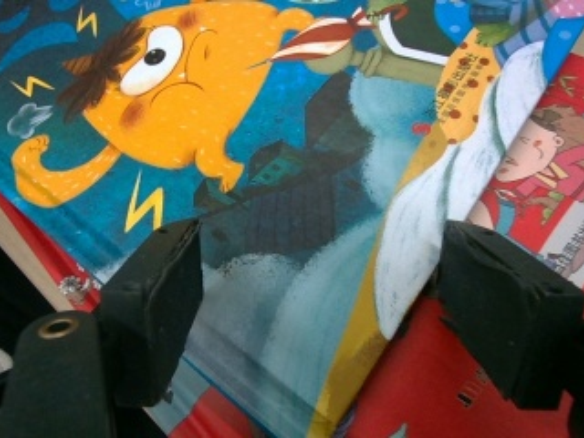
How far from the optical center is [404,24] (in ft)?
0.475

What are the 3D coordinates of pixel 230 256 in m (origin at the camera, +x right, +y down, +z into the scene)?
(-0.016, 0.010, 0.102)

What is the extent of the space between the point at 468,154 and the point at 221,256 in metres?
0.077

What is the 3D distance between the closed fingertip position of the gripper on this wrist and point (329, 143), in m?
0.028

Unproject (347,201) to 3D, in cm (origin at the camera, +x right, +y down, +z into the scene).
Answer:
(1.4, -0.4, 10.2)

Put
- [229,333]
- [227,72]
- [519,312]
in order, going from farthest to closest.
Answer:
[227,72] > [229,333] > [519,312]

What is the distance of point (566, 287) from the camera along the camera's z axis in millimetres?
62

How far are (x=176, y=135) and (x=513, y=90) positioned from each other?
111 mm

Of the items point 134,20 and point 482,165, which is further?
point 134,20

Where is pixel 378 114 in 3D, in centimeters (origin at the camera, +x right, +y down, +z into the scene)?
(2.5, -3.1, 11.7)

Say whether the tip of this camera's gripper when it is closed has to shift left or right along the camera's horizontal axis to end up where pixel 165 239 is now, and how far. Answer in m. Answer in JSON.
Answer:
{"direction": "left", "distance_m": 0.032}

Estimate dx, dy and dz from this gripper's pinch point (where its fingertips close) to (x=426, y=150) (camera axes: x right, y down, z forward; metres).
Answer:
(0.033, -0.027, 0.006)

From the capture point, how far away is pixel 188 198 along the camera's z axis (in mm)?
115

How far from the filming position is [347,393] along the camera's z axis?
99 millimetres

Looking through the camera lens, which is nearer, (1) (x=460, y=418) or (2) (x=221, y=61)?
(1) (x=460, y=418)

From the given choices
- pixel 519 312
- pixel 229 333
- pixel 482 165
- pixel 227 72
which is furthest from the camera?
pixel 227 72

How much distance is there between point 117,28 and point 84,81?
31 mm

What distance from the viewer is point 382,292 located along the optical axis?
0.093 meters

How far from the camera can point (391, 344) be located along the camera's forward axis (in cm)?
10.8

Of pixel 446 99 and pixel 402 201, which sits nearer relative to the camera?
pixel 402 201

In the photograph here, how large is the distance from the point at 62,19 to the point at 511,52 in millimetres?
193

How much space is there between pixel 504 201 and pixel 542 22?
7.5 cm

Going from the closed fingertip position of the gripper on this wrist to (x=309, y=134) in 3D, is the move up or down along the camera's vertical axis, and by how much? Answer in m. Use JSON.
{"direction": "up", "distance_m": 0.032}

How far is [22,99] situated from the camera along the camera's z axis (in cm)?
16.3

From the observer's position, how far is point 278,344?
4.04 inches

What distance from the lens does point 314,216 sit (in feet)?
0.333

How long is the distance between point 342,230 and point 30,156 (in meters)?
0.121
